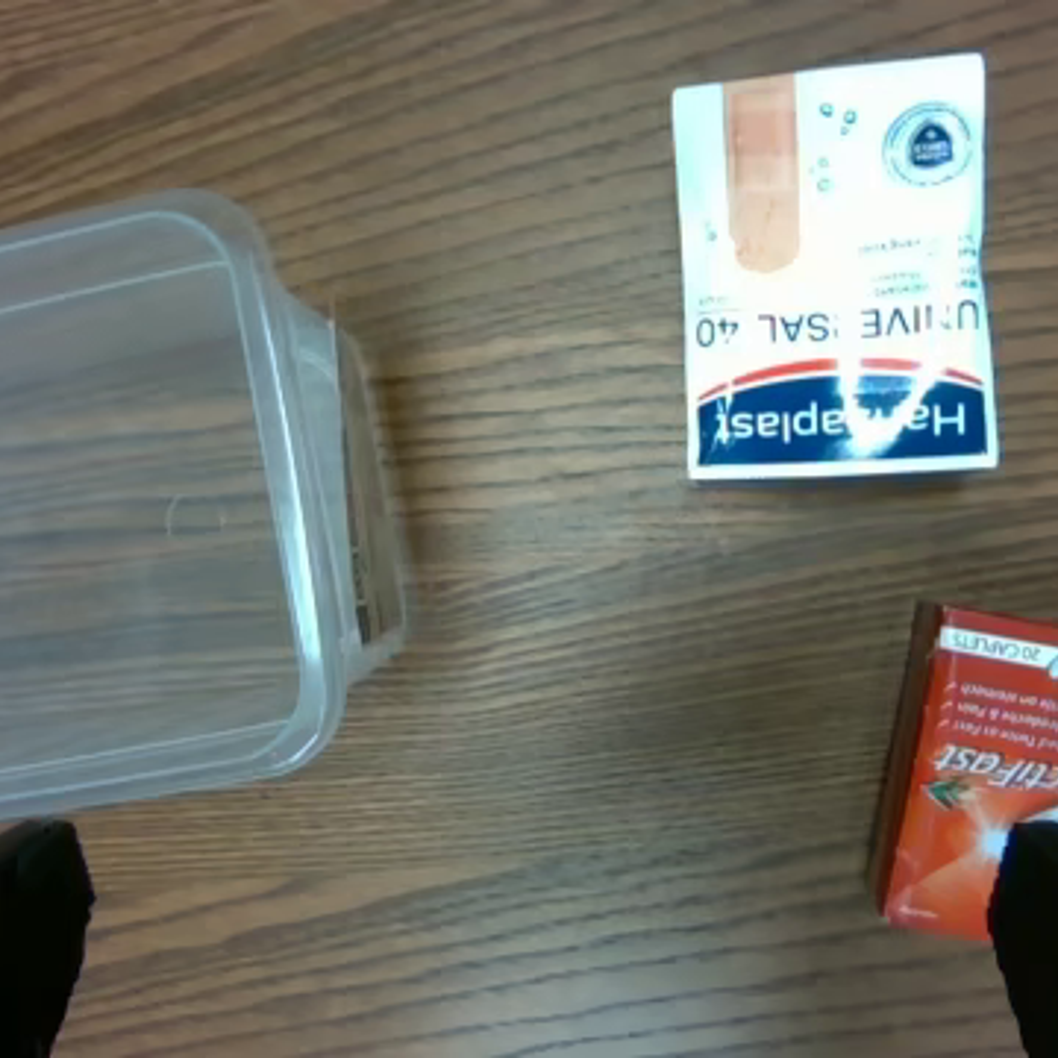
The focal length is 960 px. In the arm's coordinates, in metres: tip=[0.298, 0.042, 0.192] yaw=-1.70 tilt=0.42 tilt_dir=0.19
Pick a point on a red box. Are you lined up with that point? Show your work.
Red box: at (1053, 715)
Going straight down, the gripper lands at: (619, 620)
Gap right in the image ≈ 0.114 m
Gap up in the image ≈ -0.017 m
Image right, in the arm's axes = (cos(yaw), sin(yaw)) = (cos(-1.70), sin(-1.70)) = (-0.129, -0.992)
Image up, in the arm's axes = (-sin(yaw), cos(yaw)) = (0.992, -0.129)
Move = gap right × image right + gap up × image up = 0.114 × (-0.129, -0.992) + (-0.017) × (0.992, -0.129) = (-0.032, -0.111) m
Goal = tip + move = (0.298, 0.042) + (-0.032, -0.111) = (0.266, -0.069) m
Length of the move = √((-0.032)² + (-0.111)²) = 0.116 m
Lined up (within 0.02 m)? 0.116 ≥ 0.02, so no
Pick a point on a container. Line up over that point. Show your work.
Container: at (1, 574)
Going straight down, the gripper lands at: (619, 620)
Gap right in the image ≈ -0.215 m
Gap up in the image ≈ 0.009 m
Image right, in the arm's axes = (cos(yaw), sin(yaw)) = (cos(-1.70), sin(-1.70)) = (-0.129, -0.992)
Image up, in the arm's axes = (-sin(yaw), cos(yaw)) = (0.992, -0.129)
Move = gap right × image right + gap up × image up = -0.215 × (-0.129, -0.992) + 0.009 × (0.992, -0.129) = (0.037, 0.212) m
Goal = tip + move = (0.298, 0.042) + (0.037, 0.212) = (0.335, 0.254) m
Length of the move = √(0.037² + 0.212²) = 0.215 m
Lined up before moving (within 0.02 m)? 0.215 ≥ 0.02, so no
